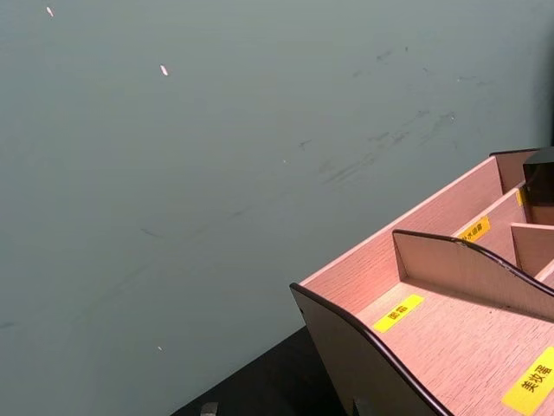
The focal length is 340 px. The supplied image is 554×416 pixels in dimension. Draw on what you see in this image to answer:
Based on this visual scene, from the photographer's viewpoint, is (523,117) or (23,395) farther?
(523,117)

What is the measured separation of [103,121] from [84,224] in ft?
0.354

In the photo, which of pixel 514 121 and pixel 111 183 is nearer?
pixel 111 183

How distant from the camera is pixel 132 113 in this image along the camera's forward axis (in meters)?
0.352

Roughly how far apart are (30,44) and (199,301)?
0.314 meters

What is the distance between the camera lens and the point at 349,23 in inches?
16.59

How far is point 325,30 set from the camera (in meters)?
0.411

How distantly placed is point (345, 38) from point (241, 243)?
286mm

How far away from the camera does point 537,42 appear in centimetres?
54.3

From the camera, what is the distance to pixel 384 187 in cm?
48.3

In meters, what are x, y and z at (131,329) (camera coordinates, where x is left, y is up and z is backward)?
(0.170, -0.146, -0.391)

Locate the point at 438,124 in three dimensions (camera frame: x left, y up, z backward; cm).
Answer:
(-23.5, 11.5, -49.8)

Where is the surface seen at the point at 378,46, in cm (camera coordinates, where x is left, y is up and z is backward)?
(-13.1, 20.3, -44.1)

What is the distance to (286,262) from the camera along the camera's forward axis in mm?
447

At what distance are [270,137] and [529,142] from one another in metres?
0.469

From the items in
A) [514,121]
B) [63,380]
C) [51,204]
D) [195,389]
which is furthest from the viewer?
[514,121]

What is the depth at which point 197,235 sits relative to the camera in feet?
1.310

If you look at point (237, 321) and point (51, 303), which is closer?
point (51, 303)

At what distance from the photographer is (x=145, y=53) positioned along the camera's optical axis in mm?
347

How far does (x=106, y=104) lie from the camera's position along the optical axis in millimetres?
342

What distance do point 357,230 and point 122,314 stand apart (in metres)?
0.315

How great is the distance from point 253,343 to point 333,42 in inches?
15.64

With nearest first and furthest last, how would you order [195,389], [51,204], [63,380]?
[51,204]
[63,380]
[195,389]
